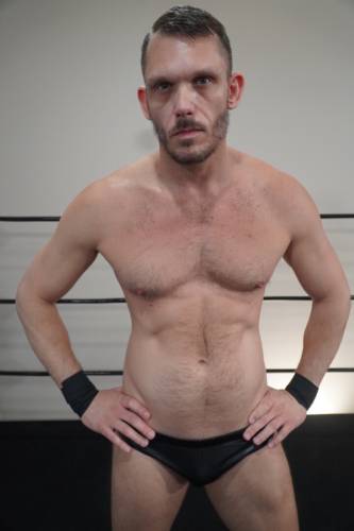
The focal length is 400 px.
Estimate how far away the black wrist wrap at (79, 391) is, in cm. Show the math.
Opposite edges: (65, 379), (87, 409)
Actual size ≈ 8.5 cm
Size in pixels = sqrt((87 - 65)^2 + (409 - 379)^2) = 37 px
Distance from the camera = focal length * actual size / size in pixels = 400 * 8.5 / 37 = 91.9 cm
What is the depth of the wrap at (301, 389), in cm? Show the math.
Opposite edges: (289, 382), (314, 399)
Actual size ≈ 7.3 cm
Size in pixels = sqrt((314 - 289)^2 + (399 - 382)^2) = 30 px
Distance from the camera = focal length * actual size / size in pixels = 400 * 7.3 / 30 = 97.3 cm
